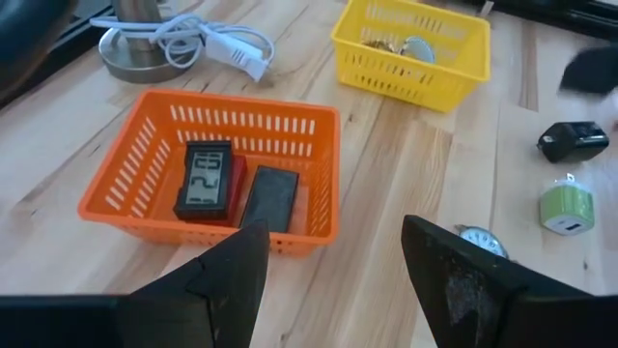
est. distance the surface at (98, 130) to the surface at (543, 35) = 22.9 inches
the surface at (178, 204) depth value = 8.5 inches
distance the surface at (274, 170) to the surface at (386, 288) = 4.9 inches
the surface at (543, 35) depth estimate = 17.7 inches
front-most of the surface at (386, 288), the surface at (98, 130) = the surface at (386, 288)
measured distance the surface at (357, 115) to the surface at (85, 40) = 12.3 inches
